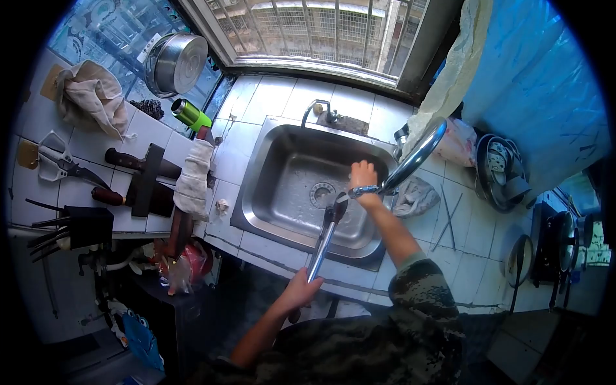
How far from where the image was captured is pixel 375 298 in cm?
55.1

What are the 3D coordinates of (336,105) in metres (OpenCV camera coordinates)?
(0.099, -0.307, 0.654)

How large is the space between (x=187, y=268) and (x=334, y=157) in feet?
2.397

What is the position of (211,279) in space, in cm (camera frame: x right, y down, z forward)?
(-44.9, 39.9, 78.7)

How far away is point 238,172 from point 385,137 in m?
0.514

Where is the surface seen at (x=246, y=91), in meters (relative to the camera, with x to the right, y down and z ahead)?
(-0.250, -0.409, 0.708)

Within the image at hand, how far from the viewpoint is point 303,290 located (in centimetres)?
38.4

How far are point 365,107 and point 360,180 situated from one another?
0.306 meters

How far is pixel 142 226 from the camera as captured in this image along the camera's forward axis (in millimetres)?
420

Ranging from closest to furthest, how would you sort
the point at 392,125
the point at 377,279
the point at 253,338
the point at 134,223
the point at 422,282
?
the point at 422,282 → the point at 253,338 → the point at 134,223 → the point at 377,279 → the point at 392,125

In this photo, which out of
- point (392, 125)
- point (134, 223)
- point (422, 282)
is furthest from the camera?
point (392, 125)

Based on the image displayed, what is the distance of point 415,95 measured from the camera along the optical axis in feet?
1.799

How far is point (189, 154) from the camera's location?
0.418 meters

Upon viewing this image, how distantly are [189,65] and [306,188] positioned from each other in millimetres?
661

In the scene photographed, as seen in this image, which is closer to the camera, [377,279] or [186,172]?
[186,172]

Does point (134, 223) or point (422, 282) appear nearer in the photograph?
point (422, 282)

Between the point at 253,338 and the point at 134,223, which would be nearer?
the point at 253,338

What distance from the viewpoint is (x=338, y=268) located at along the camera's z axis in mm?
590

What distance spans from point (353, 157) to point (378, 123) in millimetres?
190

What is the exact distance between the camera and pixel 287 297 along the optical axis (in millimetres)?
363

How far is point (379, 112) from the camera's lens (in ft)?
2.075

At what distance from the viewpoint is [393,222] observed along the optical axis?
41.1cm

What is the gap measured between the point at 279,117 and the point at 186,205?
43.3 cm
